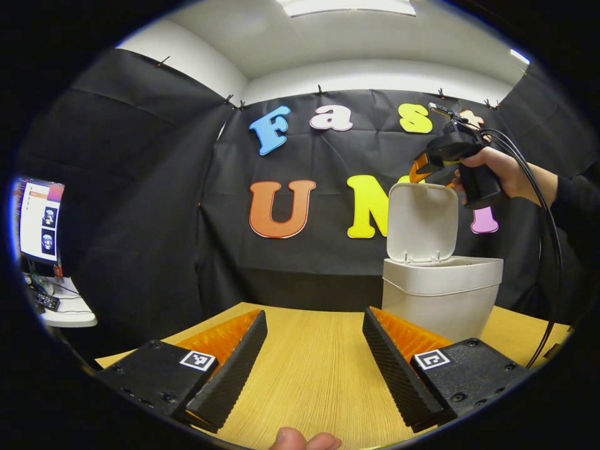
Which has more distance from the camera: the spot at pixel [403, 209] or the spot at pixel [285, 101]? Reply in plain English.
Depth comparison of the spot at pixel [285, 101] and the spot at pixel [403, 209]: the farther is the spot at pixel [285, 101].
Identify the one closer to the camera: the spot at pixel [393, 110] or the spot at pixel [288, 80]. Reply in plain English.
Checking the spot at pixel [393, 110] against the spot at pixel [288, 80], the one with less depth is the spot at pixel [393, 110].
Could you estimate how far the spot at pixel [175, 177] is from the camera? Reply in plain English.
In camera coordinates, the spot at pixel [175, 177] has a depth of 0.726 m.
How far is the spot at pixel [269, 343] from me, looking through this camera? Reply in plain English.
The camera is separated from the spot at pixel [269, 343] by 0.438 m.
